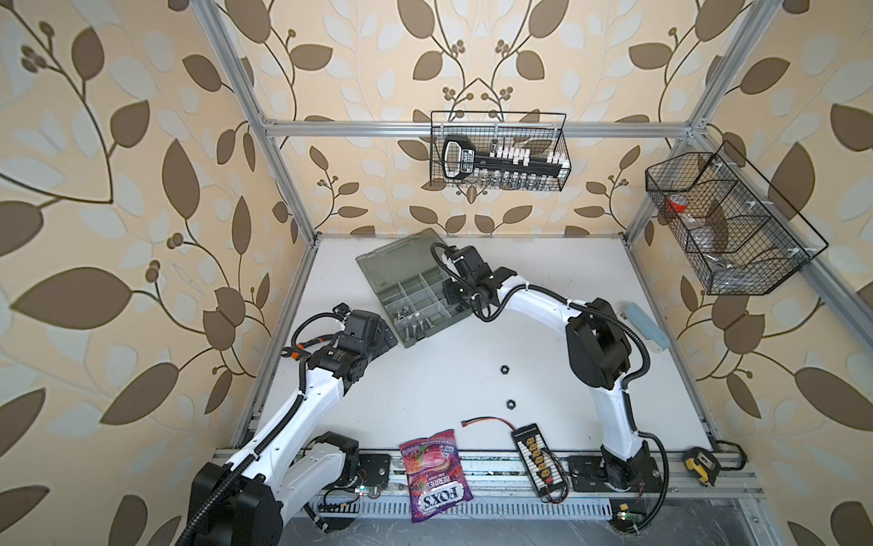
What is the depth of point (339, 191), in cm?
112.2
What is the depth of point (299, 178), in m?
1.084
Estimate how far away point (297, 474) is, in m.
0.539
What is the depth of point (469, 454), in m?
0.783
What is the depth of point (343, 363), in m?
0.573
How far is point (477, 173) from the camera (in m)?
0.895
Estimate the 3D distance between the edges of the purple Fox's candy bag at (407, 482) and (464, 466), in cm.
12.8
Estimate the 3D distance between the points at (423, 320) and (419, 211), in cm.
40.3
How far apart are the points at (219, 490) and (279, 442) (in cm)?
7.7
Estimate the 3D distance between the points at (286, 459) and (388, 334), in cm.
36.4
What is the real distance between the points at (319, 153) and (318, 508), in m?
0.921
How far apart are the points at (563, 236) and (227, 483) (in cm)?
116.6
